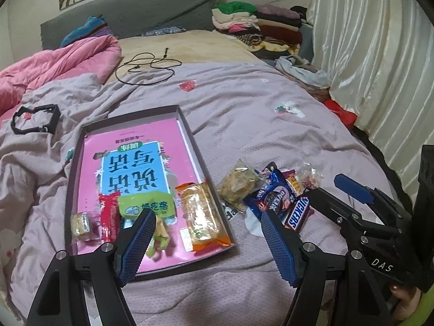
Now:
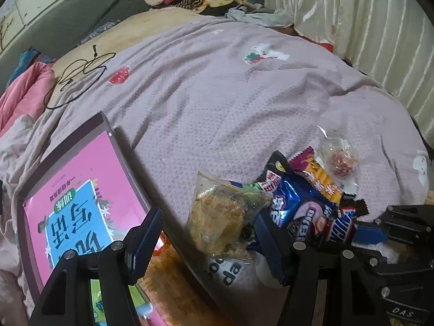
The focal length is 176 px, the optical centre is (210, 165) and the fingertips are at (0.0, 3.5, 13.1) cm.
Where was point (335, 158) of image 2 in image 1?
[306, 178]
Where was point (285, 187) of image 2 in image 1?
[273, 176]
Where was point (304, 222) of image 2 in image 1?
[277, 196]
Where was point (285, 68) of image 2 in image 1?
[298, 123]
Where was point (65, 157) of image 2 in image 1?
[138, 121]
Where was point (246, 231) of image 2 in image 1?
[248, 196]
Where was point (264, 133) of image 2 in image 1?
[269, 153]
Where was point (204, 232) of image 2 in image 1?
[232, 185]
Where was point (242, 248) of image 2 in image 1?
[242, 204]
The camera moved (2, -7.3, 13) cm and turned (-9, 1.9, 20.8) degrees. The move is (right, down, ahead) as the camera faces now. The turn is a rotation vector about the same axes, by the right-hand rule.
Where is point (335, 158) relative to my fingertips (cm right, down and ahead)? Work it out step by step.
In image 1: (306, 178)
Lens distortion: too large to triangulate
Depth by eye: about 14.6 cm
Right of the camera: about 12.8 cm
Down from the camera: about -0.7 cm
From the fingertips = (right, down, depth) - fingertips = (12.8, -0.7, 14.6) - (0.0, 3.5, 13.1) = (12.8, -4.2, 1.5) cm
Between the fingers? no
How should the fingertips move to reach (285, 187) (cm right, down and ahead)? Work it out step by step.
In image 1: (273, 176)
Lens distortion: small
With the camera's turn undone = (273, 176) rotated by (9, -1.9, -20.8) degrees = (262, 127)
Parallax in y = 127 - 187 = -60 px
Pixels from centre = 127 - 165 = -38 px
Depth = (focal length * move down - pixels from centre * move ahead) / parallax = (176 * (-7.3) - (-38) * 13) / (-60) = (-1284.8 - (-494)) / (-60) = -790.8 / (-60) = 13.2 cm
Right of the camera: about 6.0 cm
Down from the camera: about 1.8 cm
From the fingertips = (right, down, depth) - fingertips = (6.0, 1.8, 13.2) - (0.0, 3.5, 13.1) = (6.0, -1.7, 0.1) cm
Between the fingers? no
